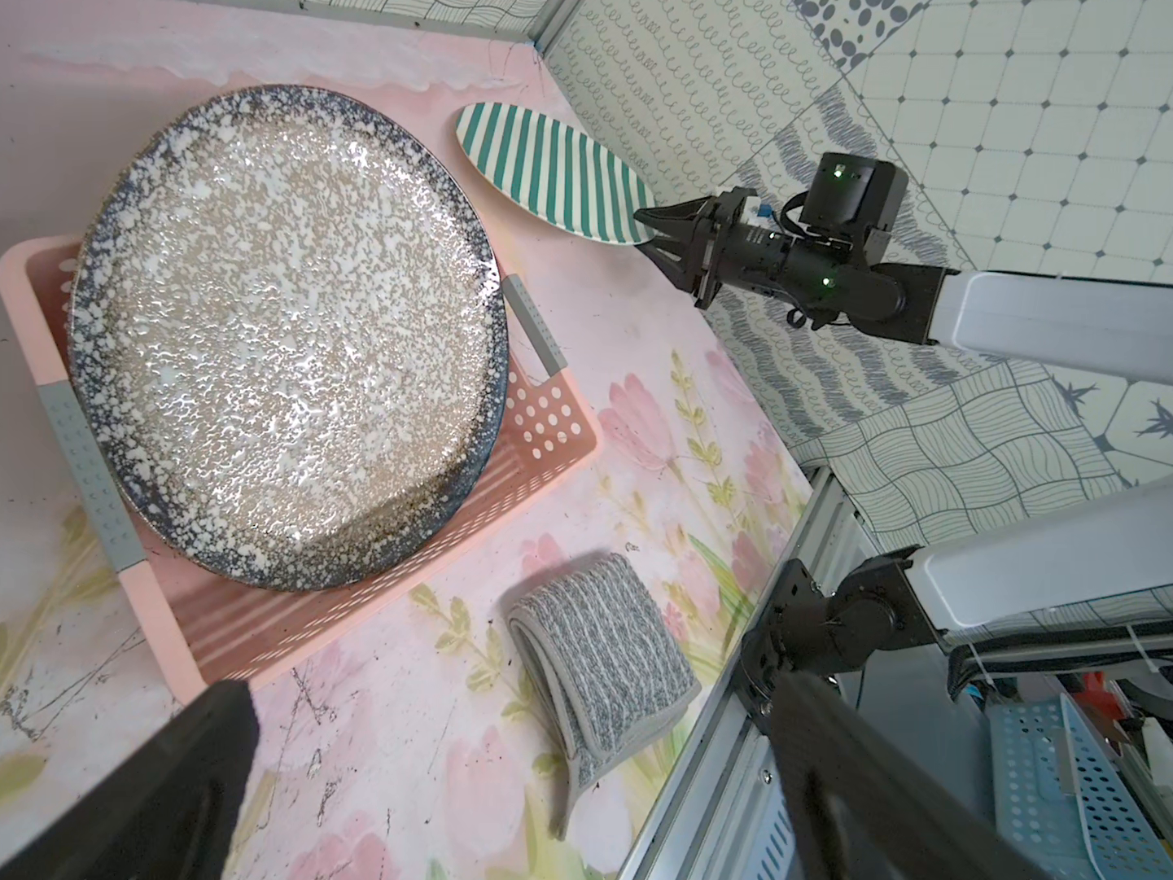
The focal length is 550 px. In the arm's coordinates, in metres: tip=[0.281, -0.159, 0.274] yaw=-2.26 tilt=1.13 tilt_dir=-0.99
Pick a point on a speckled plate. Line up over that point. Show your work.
Speckled plate: pixel (284, 329)
Going straight down, the gripper lands at: (248, 757)
Error right in the picture ≈ -0.039 m (as if seen from straight overhead; perspective puts the point's pixel right of the landing spot)
Error up in the picture ≈ 0.196 m
Picture right, in the arm's axes = (cos(yaw), sin(yaw)) = (cos(-2.26), sin(-2.26)) = (-0.636, -0.772)
Picture up, in the arm's axes = (-sin(yaw), cos(yaw)) = (0.772, -0.636)
Move = error right · picture right + error up · picture up = -0.039 · (-0.636, -0.772) + 0.196 · (0.772, -0.636) = (0.176, -0.095) m
New position = tip + move = (0.281, -0.159) + (0.176, -0.095) = (0.457, -0.254) m
Length of the move = √(0.176² + (-0.095)²) = 0.200 m
Lined up before the move (within 0.02 m)? 0.200 ≥ 0.02, so no
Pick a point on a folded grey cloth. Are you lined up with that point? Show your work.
Folded grey cloth: pixel (606, 658)
Going straight down, the gripper lands at: (248, 757)
Error right in the picture ≈ 0.217 m
Error up in the picture ≈ 0.056 m
Picture right, in the arm's axes = (cos(yaw), sin(yaw)) = (cos(-2.26), sin(-2.26)) = (-0.636, -0.772)
Picture up, in the arm's axes = (-sin(yaw), cos(yaw)) = (0.772, -0.636)
Move = error right · picture right + error up · picture up = 0.217 · (-0.636, -0.772) + 0.056 · (0.772, -0.636) = (-0.095, -0.203) m
New position = tip + move = (0.281, -0.159) + (-0.095, -0.203) = (0.186, -0.362) m
Length of the move = √((-0.095)² + (-0.203)²) = 0.224 m
Lined up (within 0.02 m)? 0.224 ≥ 0.02, so no
